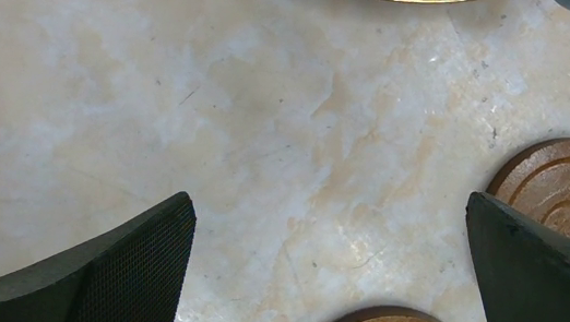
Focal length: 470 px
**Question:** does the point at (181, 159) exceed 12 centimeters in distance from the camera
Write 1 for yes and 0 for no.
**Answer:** 1

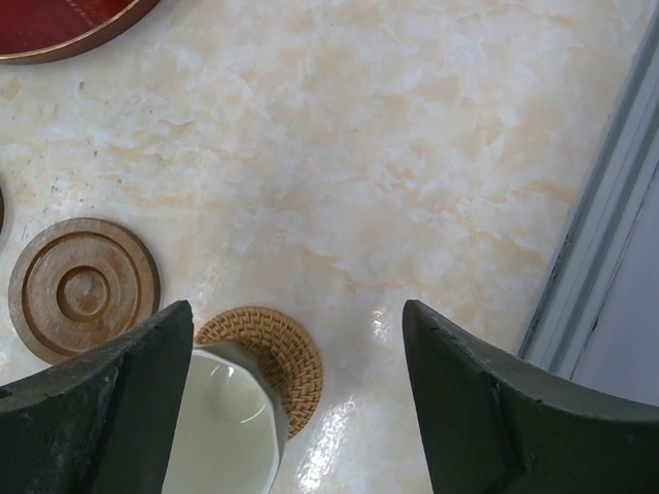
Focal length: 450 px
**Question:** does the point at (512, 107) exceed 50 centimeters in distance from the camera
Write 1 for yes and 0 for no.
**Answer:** 0

